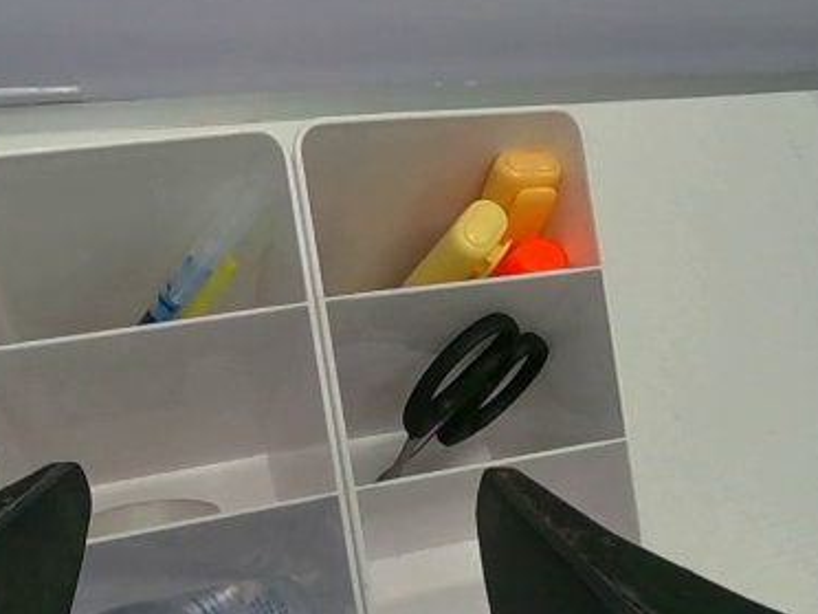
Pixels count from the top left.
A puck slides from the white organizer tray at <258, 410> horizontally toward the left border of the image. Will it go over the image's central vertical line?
no
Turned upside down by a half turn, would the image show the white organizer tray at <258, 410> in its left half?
no
